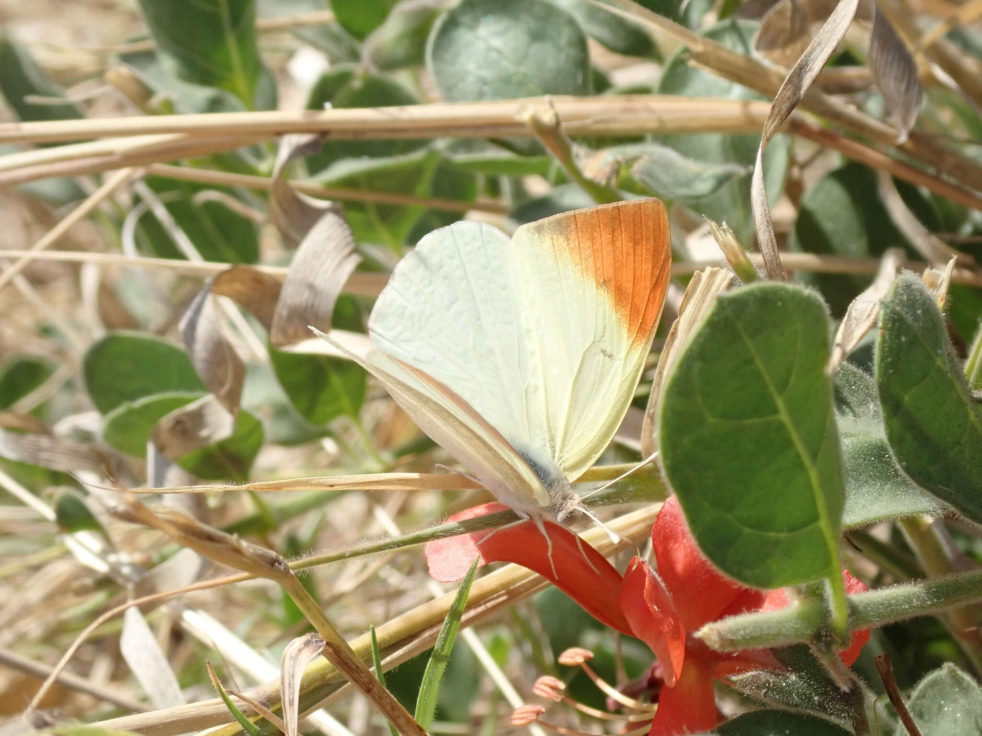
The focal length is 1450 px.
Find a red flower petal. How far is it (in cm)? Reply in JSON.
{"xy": [535, 557], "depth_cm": 11.4}
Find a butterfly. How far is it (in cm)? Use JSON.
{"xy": [525, 345], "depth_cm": 13.0}
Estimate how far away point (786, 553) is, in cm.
9.8
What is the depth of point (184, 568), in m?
0.162
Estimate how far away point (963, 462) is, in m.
0.107
